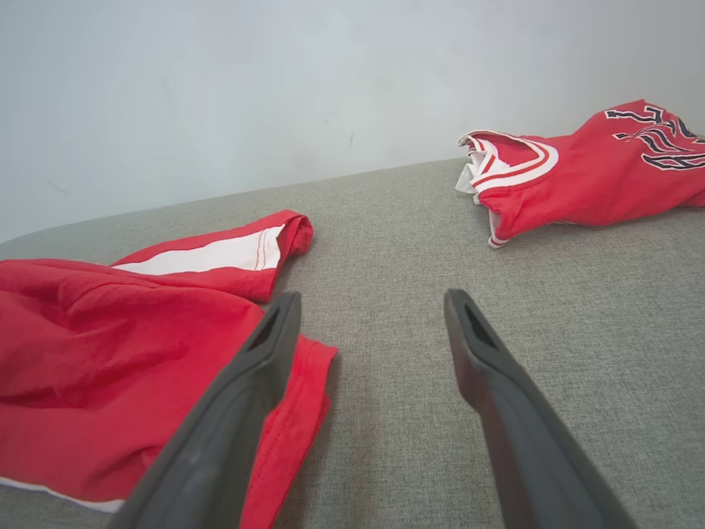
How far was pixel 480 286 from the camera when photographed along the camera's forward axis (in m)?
0.218

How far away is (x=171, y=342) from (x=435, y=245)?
0.602 feet

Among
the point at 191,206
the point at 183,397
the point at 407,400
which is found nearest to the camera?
the point at 407,400

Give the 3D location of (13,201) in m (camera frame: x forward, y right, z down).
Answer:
(0.708, -0.639, -0.119)

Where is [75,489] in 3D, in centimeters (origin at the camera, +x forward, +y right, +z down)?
(17.0, -12.7, 10.3)

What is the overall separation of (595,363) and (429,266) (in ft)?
0.367

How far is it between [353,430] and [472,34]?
0.503 m

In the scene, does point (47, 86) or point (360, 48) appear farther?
point (47, 86)

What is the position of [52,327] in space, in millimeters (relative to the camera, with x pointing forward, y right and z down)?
(225, -179, 38)

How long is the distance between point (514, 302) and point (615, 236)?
9.4 cm

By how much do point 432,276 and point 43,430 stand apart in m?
0.231

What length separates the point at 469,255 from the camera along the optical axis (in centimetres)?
24.4

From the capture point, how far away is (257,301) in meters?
0.251

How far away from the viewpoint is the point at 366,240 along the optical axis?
285 mm

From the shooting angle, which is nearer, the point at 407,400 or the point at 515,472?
the point at 515,472

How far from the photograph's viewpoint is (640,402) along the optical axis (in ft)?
0.483

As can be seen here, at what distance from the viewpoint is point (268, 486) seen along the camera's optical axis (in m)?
0.132

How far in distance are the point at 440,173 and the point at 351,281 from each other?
0.186m

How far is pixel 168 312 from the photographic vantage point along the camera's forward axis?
231 millimetres

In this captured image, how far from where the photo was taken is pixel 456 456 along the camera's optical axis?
152 millimetres

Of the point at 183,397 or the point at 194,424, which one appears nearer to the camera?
the point at 194,424

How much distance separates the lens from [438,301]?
217 millimetres

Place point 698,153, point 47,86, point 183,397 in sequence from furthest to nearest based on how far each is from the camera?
1. point 47,86
2. point 698,153
3. point 183,397
